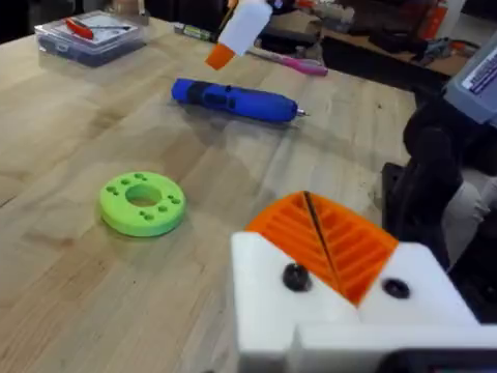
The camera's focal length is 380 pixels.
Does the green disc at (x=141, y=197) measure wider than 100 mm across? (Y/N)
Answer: N
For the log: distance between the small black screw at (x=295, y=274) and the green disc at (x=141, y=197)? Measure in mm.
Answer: Around 331 mm, point to point.
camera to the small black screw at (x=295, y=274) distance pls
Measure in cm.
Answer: It's 10.8 cm away.
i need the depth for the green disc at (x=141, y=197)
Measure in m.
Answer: I'd say 0.421 m.
